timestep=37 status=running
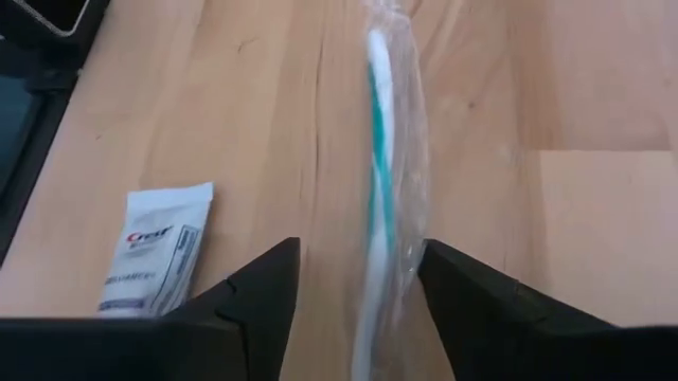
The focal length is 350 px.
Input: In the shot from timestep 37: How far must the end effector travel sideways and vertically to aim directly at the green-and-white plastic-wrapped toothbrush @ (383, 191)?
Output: Right by 0.004 m / up by 0.017 m
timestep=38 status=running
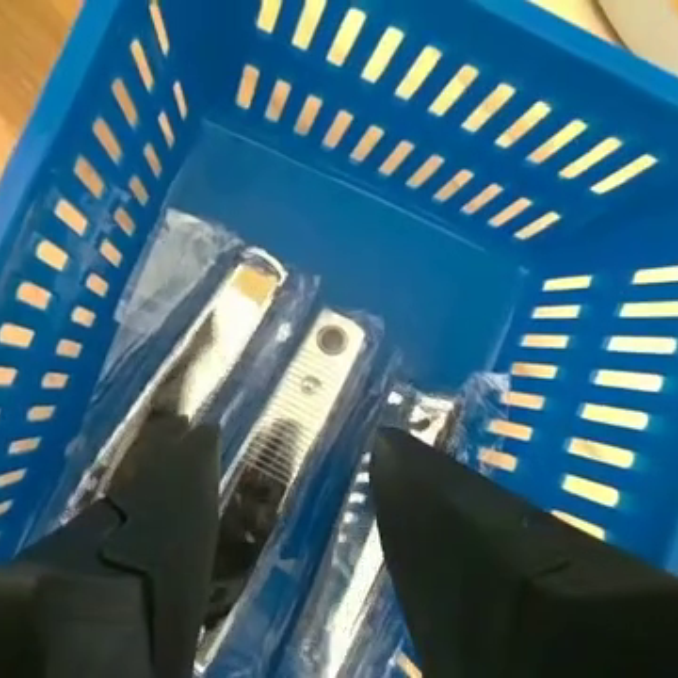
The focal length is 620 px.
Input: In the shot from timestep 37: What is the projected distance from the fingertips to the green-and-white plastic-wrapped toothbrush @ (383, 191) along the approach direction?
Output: 0.008 m
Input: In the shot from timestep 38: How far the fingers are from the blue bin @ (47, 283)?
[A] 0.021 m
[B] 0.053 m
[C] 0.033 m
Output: B
